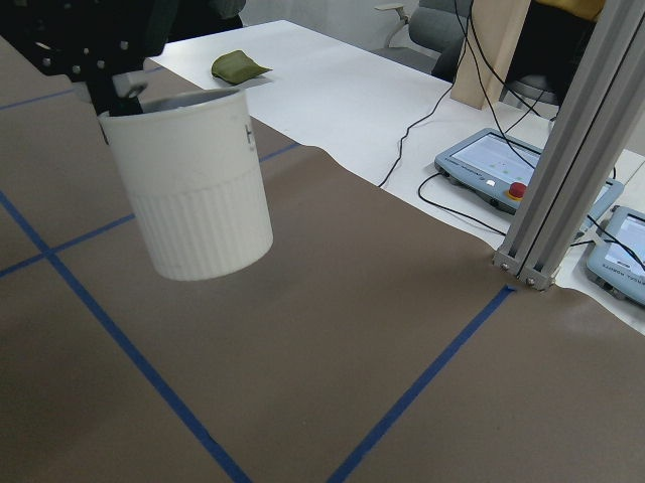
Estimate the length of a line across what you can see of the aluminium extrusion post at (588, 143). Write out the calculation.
Actual size ≈ 6.0 cm
Edge pixels: (554, 128), (616, 156)
Apparent size = √((616 − 554)² + (156 − 128)²) = 68 px
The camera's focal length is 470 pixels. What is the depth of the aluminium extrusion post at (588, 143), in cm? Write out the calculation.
Distance = focal length × actual size / apparent size = 470 × 6.0 / 68 = 41.5 cm
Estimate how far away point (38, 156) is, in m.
0.68
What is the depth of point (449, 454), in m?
0.39
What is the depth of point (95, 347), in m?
0.44
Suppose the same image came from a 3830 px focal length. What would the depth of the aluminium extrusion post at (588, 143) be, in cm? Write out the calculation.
Distance = focal length × actual size / apparent size = 3830 × 6.0 / 68 = 337.9 cm
